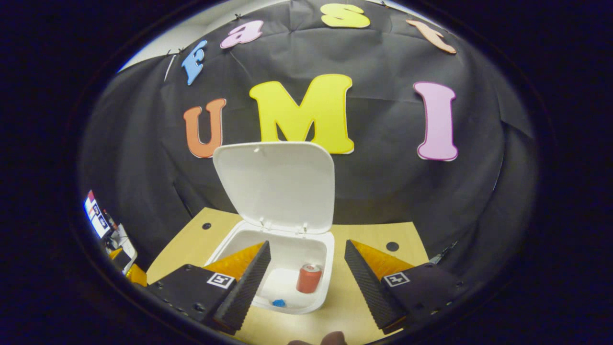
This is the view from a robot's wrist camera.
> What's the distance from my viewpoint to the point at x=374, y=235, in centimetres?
54.5 centimetres
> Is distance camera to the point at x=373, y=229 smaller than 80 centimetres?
yep
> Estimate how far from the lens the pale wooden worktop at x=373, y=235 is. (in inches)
21.5 inches
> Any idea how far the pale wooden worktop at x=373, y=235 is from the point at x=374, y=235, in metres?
0.002 metres
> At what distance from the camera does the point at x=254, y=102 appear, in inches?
18.2 inches
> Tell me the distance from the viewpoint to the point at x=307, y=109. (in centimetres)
43.7 centimetres
